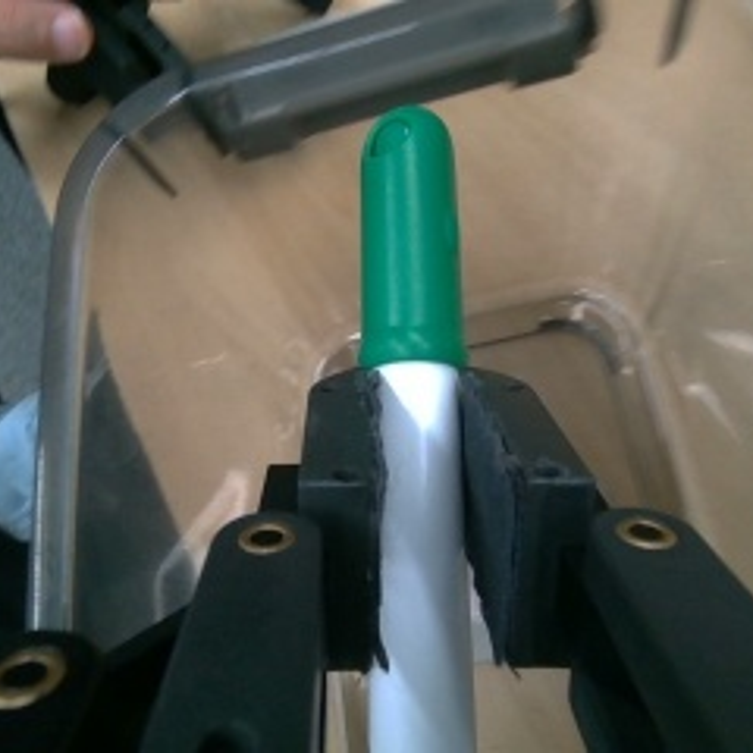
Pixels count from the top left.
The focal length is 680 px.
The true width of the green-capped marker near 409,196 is 0.015 metres.
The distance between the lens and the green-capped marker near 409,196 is 0.106 metres.
